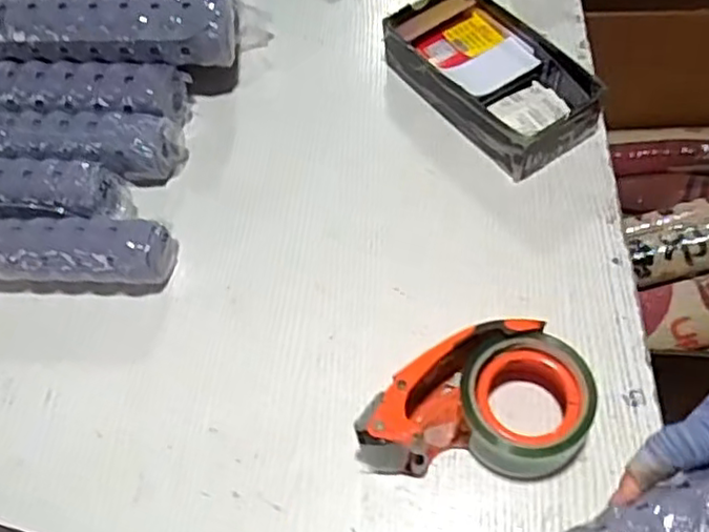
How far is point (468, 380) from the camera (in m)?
0.467
